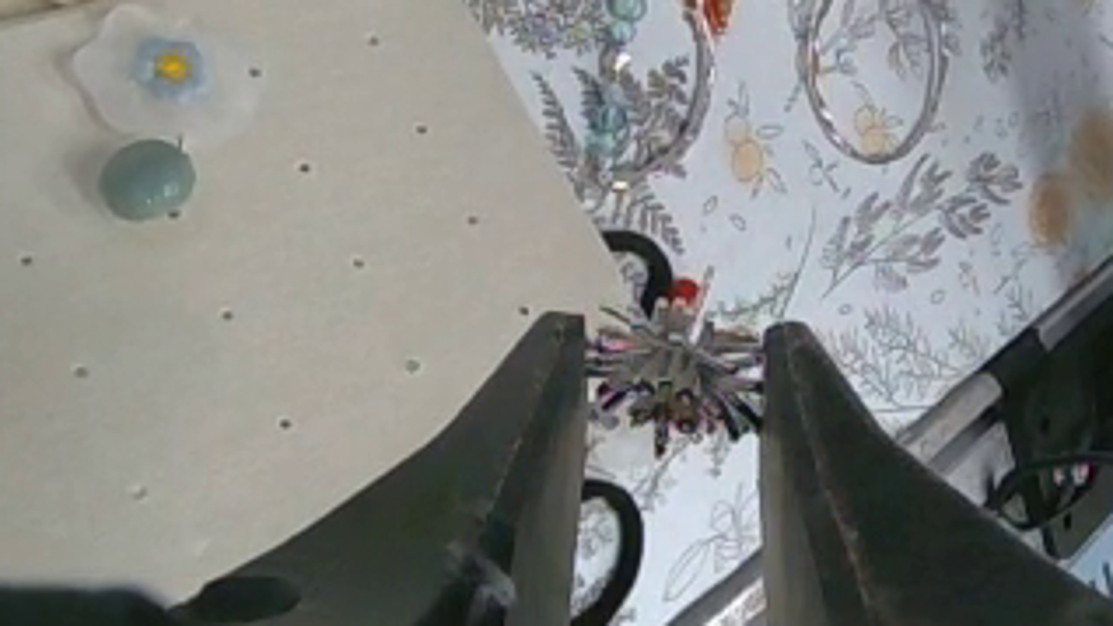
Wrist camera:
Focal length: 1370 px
If the image were rotated by four quarter turns, would the grey-blue bead near (148, 180) sit on the right or left?
left

If the sparkly flower near (159, 82) were pushed sideways toward the image's middle, would it go left or right?
right

